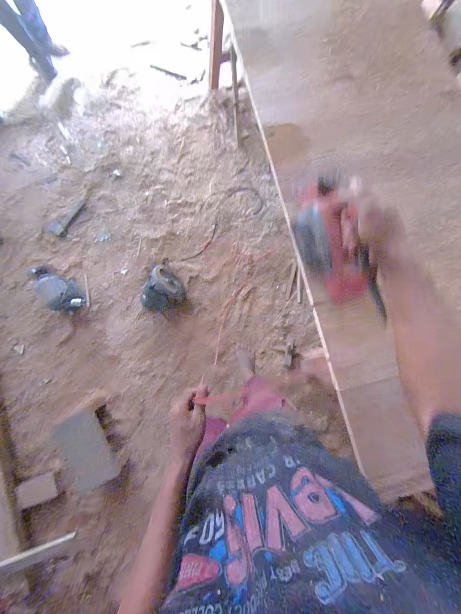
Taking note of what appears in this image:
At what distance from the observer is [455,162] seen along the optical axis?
550 millimetres

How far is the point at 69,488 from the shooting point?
3.782ft

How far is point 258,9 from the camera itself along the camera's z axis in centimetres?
59.0

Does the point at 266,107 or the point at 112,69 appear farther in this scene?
the point at 112,69

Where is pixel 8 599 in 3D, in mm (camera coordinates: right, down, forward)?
(-911, 1201, 968)

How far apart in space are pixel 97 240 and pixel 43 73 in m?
1.046

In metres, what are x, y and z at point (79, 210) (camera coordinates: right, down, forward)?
(-0.860, -0.553, 1.342)

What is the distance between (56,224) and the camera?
1.334 metres

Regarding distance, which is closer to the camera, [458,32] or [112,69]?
[458,32]

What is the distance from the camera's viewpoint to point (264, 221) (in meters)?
1.340

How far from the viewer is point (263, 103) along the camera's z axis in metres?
0.575

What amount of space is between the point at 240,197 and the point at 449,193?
1.018 m

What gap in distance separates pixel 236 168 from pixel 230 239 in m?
0.453

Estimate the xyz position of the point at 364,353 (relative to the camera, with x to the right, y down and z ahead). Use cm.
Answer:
(27.7, 9.7, 48.5)

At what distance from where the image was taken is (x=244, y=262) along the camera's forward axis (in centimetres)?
135.4

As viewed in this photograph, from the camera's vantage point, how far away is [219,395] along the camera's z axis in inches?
49.00

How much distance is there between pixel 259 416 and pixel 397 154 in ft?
2.359

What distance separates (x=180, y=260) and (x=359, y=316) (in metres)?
1.071

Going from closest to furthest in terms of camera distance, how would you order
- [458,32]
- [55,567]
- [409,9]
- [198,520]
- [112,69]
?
[198,520]
[409,9]
[458,32]
[55,567]
[112,69]

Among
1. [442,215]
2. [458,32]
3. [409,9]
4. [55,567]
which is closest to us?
[442,215]

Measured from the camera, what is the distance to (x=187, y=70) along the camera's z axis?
1451 millimetres

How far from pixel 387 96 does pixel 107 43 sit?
175.7 centimetres

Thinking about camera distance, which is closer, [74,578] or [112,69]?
[74,578]
